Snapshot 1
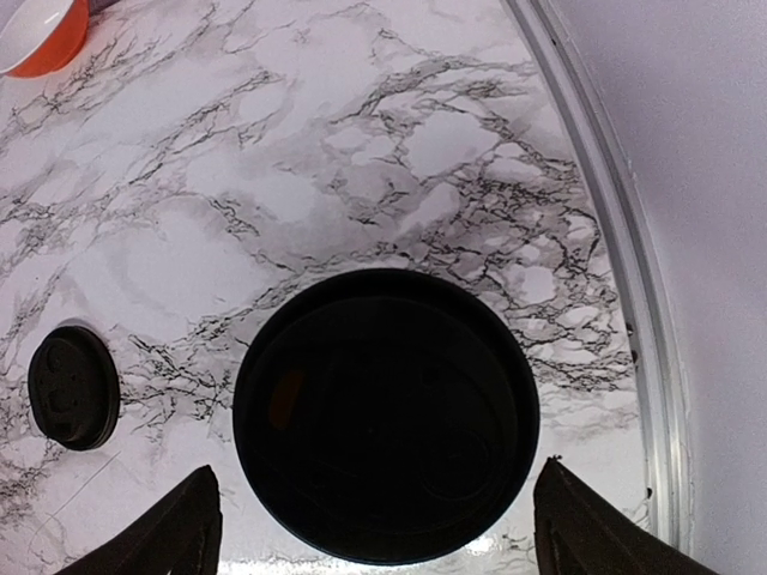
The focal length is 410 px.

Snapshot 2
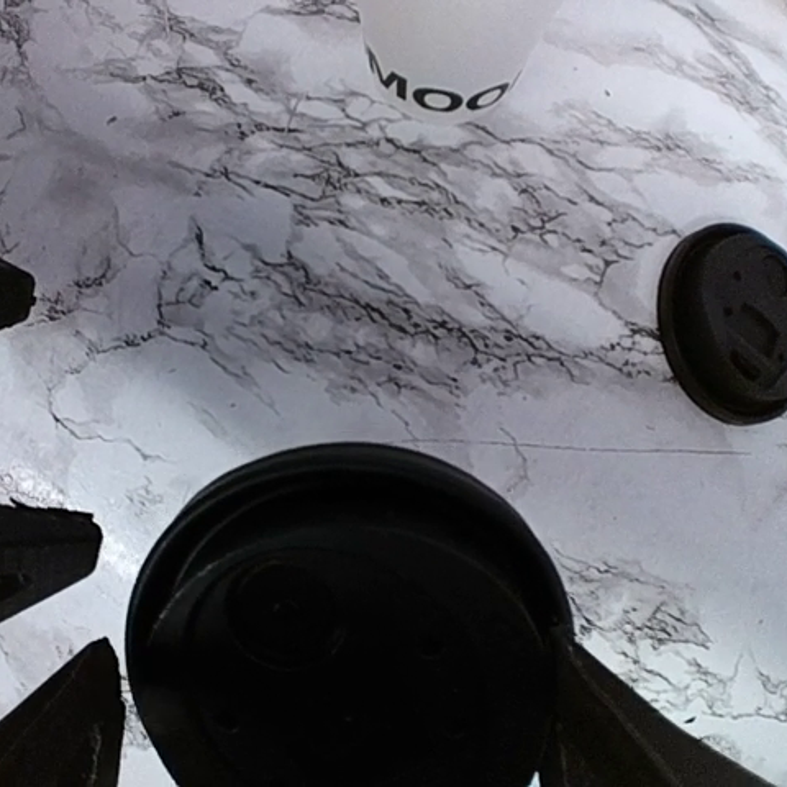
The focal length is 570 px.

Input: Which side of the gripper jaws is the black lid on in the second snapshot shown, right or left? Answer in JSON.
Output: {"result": "right"}
